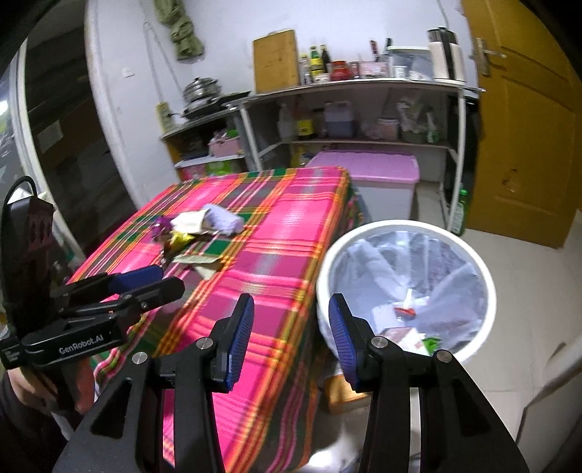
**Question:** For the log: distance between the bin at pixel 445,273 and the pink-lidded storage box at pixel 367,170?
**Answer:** Somewhere around 70 centimeters.

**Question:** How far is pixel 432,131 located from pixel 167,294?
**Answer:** ~123 centimeters

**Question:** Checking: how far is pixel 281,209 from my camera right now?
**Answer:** About 38 centimeters.

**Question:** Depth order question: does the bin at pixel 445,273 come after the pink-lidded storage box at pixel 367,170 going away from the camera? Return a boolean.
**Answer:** False

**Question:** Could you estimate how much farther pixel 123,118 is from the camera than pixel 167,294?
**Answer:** by 82 centimeters

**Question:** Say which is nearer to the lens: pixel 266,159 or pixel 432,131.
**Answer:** That would be pixel 432,131.

